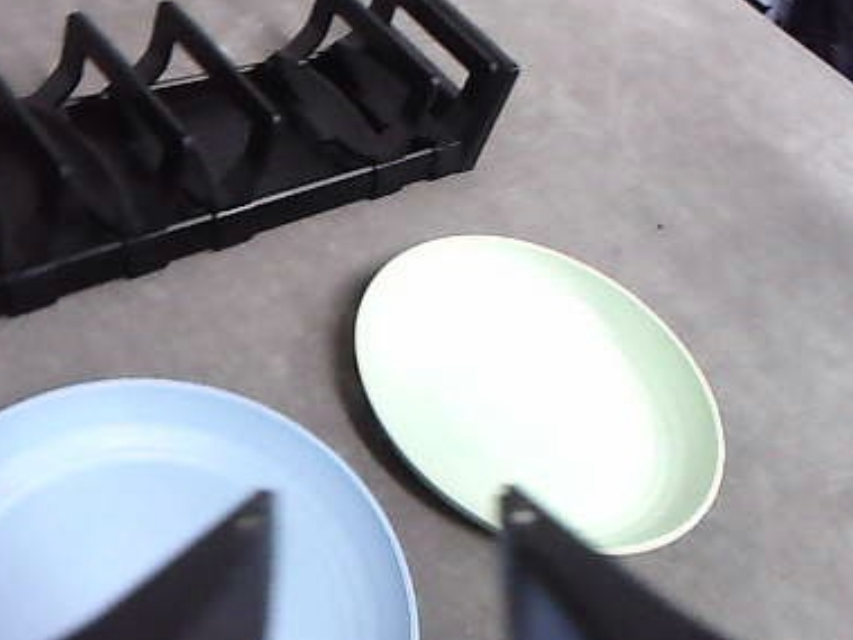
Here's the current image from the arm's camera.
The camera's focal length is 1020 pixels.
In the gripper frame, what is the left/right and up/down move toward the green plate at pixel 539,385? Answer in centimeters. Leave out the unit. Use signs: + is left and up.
-8.0, -15.3

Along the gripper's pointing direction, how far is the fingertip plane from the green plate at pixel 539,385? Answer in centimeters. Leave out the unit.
39.0

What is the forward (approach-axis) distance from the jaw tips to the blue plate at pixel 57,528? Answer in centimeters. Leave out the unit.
24.1

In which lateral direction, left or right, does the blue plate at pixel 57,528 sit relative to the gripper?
left

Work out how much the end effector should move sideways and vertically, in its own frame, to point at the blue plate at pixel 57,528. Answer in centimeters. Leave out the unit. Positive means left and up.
13.0, -14.8

